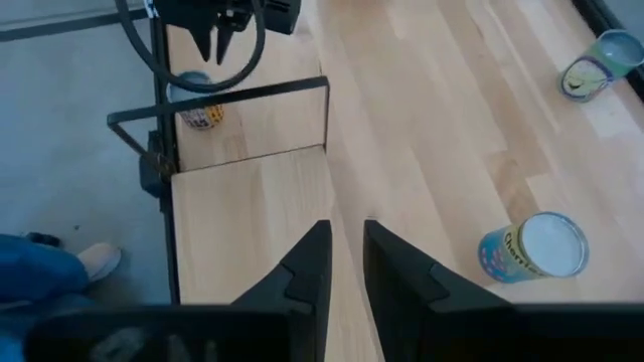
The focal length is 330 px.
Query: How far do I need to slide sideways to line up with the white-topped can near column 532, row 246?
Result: Right by 206 mm
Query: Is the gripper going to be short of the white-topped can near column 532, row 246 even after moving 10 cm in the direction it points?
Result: Yes
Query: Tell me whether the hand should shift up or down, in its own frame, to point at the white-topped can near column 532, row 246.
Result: Down
